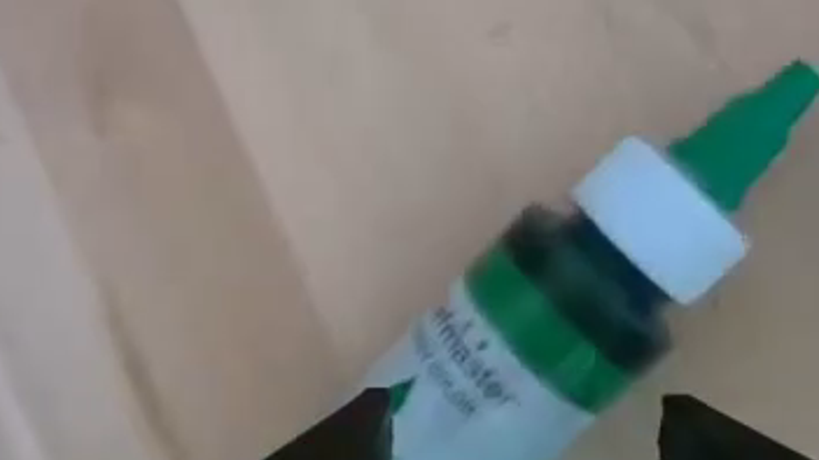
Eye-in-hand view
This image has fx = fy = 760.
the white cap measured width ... 14 mm
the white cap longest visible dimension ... 26 mm
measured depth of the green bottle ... 115 mm
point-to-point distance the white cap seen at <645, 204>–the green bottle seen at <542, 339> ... 25 mm
